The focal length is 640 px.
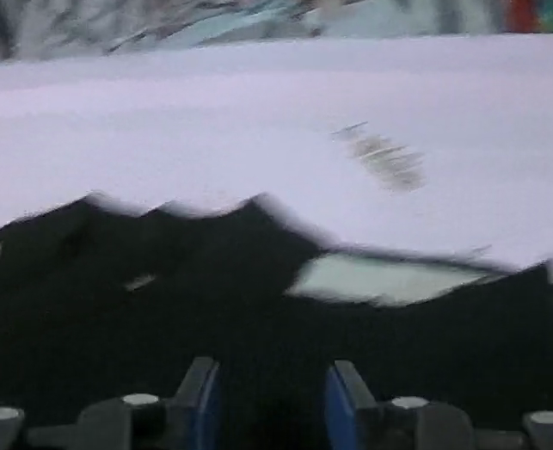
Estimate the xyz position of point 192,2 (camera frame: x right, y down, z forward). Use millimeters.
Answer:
(-170, -451, 1236)

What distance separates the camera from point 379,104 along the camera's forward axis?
357mm

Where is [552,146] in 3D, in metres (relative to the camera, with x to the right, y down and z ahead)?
(0.141, -0.040, 0.305)

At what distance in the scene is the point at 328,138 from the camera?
1.109 feet

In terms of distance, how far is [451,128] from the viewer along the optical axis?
330 millimetres

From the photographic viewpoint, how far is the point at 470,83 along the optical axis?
361mm

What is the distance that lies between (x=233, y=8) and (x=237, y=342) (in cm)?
109.2

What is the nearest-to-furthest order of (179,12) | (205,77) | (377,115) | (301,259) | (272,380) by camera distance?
(272,380), (301,259), (377,115), (205,77), (179,12)

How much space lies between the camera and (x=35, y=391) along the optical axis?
0.221 meters

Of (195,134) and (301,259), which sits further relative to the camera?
(195,134)

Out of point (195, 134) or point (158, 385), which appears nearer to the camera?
point (158, 385)

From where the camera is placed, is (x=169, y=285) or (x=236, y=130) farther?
(x=236, y=130)

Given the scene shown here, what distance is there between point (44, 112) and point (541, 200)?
32.2cm

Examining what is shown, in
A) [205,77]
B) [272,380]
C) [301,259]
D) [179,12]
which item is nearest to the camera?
[272,380]

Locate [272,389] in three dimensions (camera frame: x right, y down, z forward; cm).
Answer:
(-0.1, 5.5, 21.0)

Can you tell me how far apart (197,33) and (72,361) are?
0.902m

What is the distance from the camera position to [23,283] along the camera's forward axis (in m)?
0.276

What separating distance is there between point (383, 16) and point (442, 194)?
1.002 metres

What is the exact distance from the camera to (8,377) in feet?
0.751

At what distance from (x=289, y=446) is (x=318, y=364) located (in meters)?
0.037

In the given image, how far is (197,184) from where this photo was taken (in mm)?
322

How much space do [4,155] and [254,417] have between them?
26.6 cm

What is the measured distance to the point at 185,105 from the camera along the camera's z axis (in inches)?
15.39
